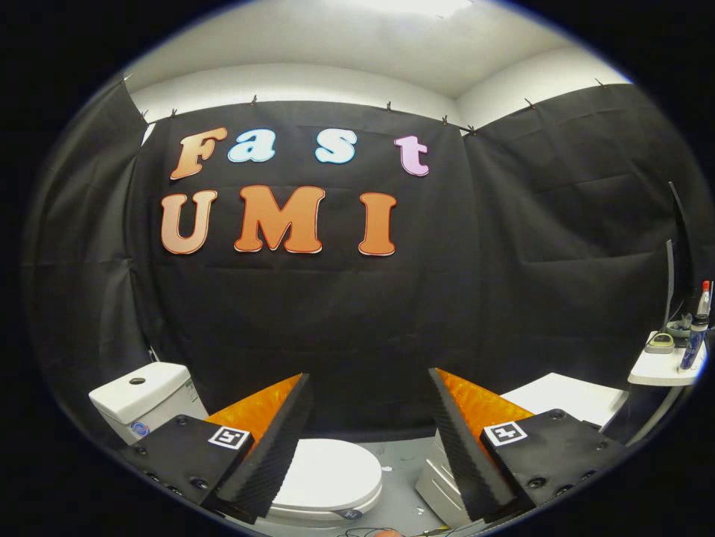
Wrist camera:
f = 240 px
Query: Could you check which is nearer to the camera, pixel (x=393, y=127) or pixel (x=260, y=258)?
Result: pixel (x=260, y=258)
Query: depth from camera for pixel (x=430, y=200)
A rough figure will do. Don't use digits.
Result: one thousand two hundred twenty millimetres
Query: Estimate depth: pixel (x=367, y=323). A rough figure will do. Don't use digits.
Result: one thousand sixty-five millimetres
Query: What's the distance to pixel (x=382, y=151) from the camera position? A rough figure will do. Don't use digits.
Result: one thousand one hundred seventy-four millimetres
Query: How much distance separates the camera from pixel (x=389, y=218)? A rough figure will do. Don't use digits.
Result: one thousand one hundred fifty millimetres
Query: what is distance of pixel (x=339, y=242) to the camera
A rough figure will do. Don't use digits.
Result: one thousand seventy-seven millimetres
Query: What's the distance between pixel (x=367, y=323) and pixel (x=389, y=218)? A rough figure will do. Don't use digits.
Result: five hundred seventy-two millimetres
